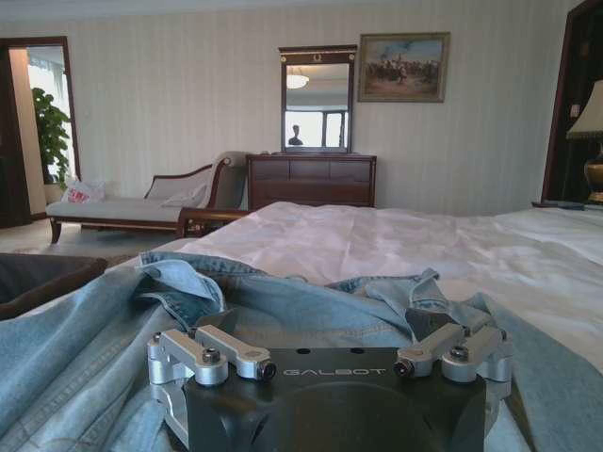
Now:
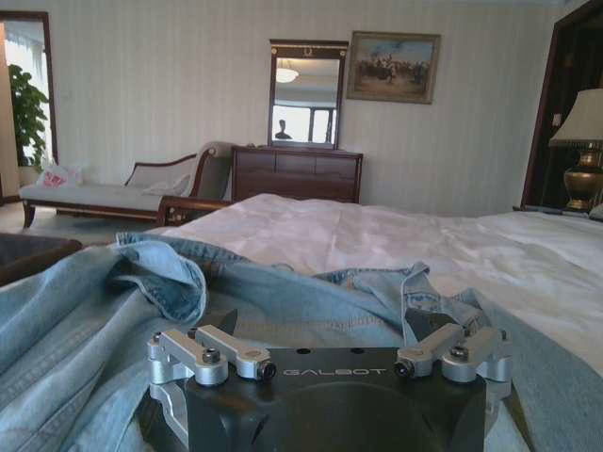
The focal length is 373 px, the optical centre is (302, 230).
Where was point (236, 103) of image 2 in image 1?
[248, 112]
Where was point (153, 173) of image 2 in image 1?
[171, 185]
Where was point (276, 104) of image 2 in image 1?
[288, 110]
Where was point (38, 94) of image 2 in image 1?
[60, 114]
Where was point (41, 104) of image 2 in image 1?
[64, 123]
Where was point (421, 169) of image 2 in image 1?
[436, 168]
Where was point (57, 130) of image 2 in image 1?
[78, 148]
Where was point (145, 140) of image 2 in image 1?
[162, 153]
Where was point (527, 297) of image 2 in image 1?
[541, 297]
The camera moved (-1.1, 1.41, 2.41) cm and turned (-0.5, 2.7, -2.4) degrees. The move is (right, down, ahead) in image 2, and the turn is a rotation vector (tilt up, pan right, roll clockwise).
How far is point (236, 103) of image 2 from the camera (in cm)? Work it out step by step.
Match in image 1: (248, 112)
Lens distortion: small
Corrected for the turn = (248, 112) rotated by (0.5, -2.7, 2.4) degrees = (235, 105)
Shift in y = 105 - 103 = 2 px, too small to triangulate
Depth: about 369.3 cm
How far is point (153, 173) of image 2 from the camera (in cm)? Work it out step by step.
Match in image 1: (171, 185)
Lens distortion: small
Corrected for the turn = (171, 185) rotated by (0.5, -2.7, 2.4) degrees = (153, 175)
Shift in y = 175 - 173 = 2 px, too small to triangulate
Depth: about 377.0 cm
